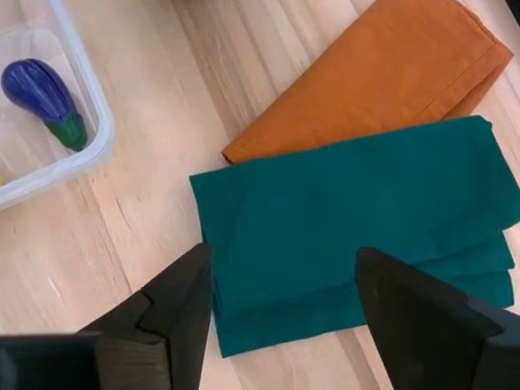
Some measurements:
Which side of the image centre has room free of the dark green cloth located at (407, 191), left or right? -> Left.
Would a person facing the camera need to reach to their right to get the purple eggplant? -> Yes.
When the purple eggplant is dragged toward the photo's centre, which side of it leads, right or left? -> Right.
